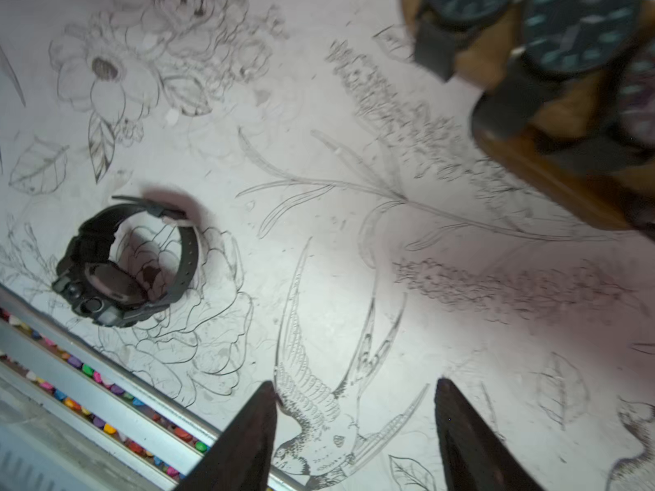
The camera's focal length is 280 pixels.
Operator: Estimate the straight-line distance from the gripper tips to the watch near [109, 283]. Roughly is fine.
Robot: Around 7 in, I'd say.
